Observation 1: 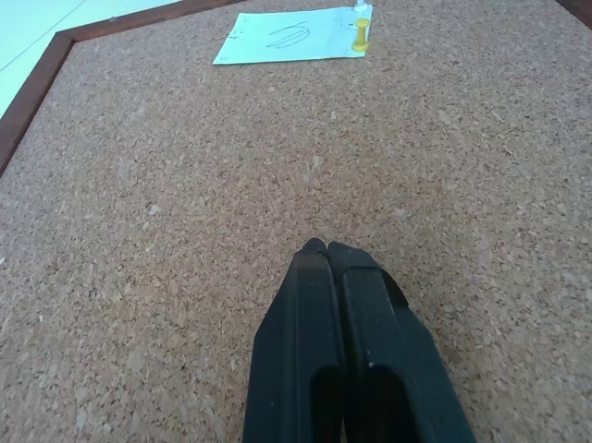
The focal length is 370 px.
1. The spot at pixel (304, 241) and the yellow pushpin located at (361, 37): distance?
4.5 inches
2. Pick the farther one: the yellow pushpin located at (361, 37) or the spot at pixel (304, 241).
the yellow pushpin located at (361, 37)
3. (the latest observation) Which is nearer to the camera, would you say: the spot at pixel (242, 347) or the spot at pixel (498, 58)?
the spot at pixel (242, 347)
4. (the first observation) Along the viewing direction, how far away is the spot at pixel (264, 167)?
5.2 inches
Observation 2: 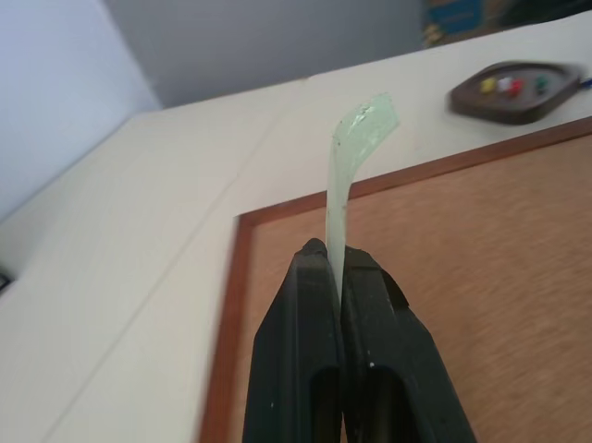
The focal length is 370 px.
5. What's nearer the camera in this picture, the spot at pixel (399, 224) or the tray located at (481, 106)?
the spot at pixel (399, 224)
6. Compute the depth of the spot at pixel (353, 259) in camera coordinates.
3.0 inches
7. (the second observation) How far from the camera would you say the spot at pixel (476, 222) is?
8.5 inches
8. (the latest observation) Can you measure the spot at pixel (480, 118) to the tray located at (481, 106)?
0.4 inches
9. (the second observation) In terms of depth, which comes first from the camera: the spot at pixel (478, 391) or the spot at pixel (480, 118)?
the spot at pixel (478, 391)
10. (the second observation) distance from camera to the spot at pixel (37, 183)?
23.2 inches
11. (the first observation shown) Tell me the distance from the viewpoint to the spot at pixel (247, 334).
3.8 inches
